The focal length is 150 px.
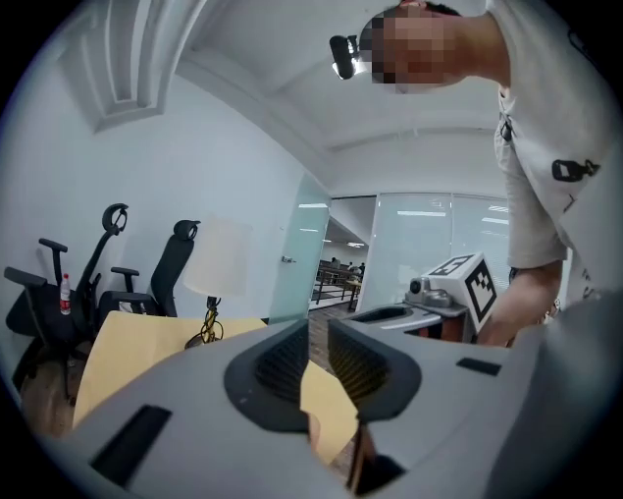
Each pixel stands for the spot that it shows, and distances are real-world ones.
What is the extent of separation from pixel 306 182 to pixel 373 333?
2345 millimetres

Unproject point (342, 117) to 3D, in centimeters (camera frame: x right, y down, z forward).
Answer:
(50.4, -215.7, 191.1)

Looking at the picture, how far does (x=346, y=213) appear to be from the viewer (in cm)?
328.6

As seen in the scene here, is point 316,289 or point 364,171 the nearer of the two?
point 364,171

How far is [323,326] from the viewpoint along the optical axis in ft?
7.72

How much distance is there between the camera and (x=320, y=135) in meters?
2.35

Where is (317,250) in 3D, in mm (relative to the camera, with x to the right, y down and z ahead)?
(102, 25, 2551)

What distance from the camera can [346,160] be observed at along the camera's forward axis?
8.302 feet

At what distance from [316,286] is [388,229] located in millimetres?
2181

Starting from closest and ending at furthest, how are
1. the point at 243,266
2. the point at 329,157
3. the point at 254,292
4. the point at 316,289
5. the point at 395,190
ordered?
the point at 243,266
the point at 254,292
the point at 395,190
the point at 329,157
the point at 316,289

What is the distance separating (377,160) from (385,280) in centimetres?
196.2

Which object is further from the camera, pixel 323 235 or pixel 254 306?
pixel 323 235

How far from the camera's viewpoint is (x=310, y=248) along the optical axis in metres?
2.40

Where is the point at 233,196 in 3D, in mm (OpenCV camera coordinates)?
(-799, -534, 1363)

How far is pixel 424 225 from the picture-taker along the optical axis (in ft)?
5.42

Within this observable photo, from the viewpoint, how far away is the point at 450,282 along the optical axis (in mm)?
116

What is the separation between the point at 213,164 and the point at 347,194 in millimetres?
2024

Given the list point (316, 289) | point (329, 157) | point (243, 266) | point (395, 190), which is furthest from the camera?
point (316, 289)

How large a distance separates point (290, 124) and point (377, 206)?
1.85 metres

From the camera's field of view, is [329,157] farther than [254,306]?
Yes

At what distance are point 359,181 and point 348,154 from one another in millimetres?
695

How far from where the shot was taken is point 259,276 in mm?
1728

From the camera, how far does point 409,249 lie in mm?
1728
